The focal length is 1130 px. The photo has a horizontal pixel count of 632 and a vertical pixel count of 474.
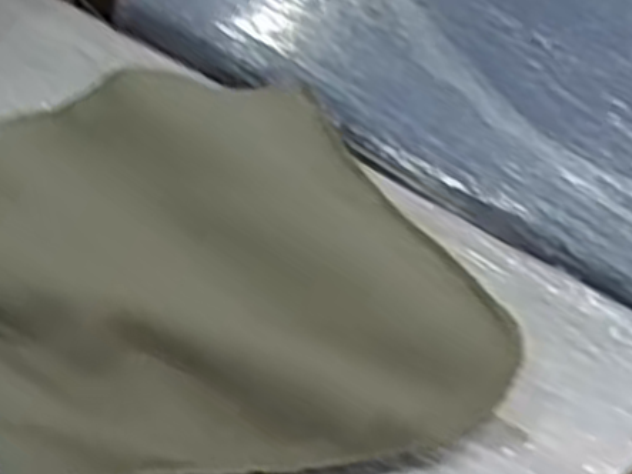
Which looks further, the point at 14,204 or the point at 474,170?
the point at 474,170

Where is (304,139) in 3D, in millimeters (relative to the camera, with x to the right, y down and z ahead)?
(-10, -85, 996)

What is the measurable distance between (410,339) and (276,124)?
26.6 centimetres

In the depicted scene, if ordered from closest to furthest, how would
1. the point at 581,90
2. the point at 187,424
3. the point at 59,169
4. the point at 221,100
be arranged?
the point at 187,424
the point at 59,169
the point at 221,100
the point at 581,90

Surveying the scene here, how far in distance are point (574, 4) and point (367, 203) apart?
1.480ft

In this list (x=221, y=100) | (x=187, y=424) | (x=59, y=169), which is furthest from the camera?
(x=221, y=100)

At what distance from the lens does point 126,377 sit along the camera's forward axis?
80.3 cm

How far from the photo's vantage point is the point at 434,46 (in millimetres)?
1166

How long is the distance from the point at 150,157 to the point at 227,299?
0.557ft

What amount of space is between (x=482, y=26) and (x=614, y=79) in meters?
0.146

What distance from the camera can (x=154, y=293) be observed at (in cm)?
82.1

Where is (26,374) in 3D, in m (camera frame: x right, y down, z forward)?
(-0.207, 0.098, 0.806)

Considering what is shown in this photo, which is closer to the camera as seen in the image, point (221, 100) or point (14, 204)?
point (14, 204)

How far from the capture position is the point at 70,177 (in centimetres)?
90.2

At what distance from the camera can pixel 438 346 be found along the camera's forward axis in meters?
0.824

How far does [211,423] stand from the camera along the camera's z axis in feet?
2.615

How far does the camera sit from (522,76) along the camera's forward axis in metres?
1.143

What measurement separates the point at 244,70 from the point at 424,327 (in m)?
0.403

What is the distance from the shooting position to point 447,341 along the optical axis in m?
0.827

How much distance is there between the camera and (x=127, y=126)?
961 millimetres

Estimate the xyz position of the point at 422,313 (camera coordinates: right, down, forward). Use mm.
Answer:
(78, 56, 829)

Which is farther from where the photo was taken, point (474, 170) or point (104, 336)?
point (474, 170)

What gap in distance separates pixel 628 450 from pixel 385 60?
1.580ft
